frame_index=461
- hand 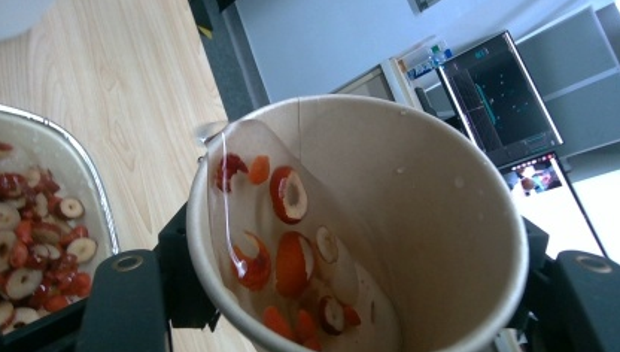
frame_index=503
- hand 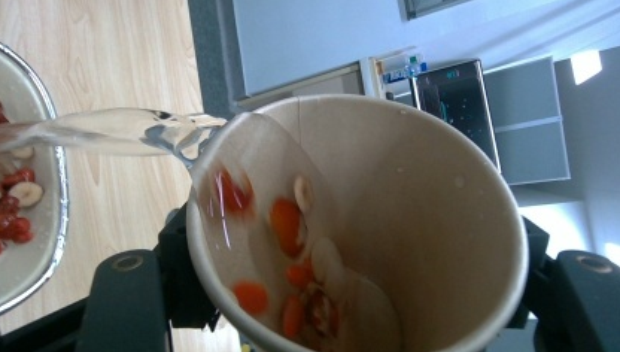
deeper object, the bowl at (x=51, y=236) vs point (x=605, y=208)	Point (x=605, y=208).
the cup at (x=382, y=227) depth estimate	4.8in.
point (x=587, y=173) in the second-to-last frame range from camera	75.6in.
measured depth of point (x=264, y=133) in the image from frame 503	3.6in.
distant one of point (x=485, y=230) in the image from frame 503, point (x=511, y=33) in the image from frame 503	Point (x=511, y=33) in the image from frame 503.
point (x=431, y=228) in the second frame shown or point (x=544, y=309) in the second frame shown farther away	Point (x=431, y=228) in the second frame shown.
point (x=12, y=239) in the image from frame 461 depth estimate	5.9in.
